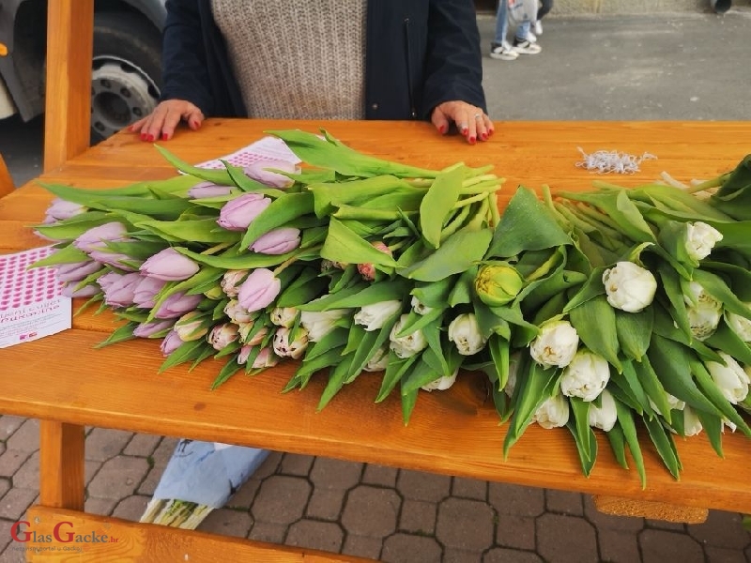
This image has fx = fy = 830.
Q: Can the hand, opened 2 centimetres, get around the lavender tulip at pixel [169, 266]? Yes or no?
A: no
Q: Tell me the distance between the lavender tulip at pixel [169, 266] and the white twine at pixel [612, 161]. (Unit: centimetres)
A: 72.8 centimetres
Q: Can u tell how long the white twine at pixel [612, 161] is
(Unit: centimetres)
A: 12.7 centimetres
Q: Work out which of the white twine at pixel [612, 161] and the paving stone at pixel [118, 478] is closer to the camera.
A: the white twine
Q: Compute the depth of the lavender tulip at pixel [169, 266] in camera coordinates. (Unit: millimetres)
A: 1009 millimetres
